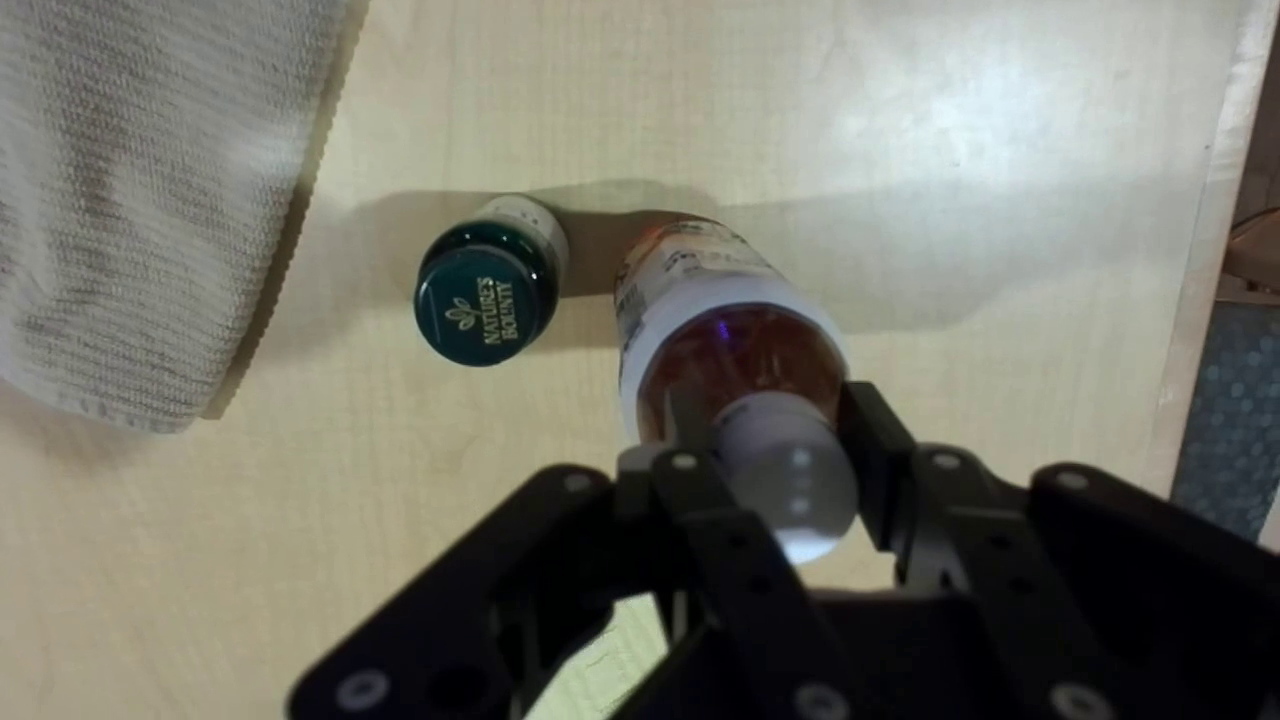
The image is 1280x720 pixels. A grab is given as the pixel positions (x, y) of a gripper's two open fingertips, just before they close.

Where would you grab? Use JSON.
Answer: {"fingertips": [[407, 223], [574, 331]]}

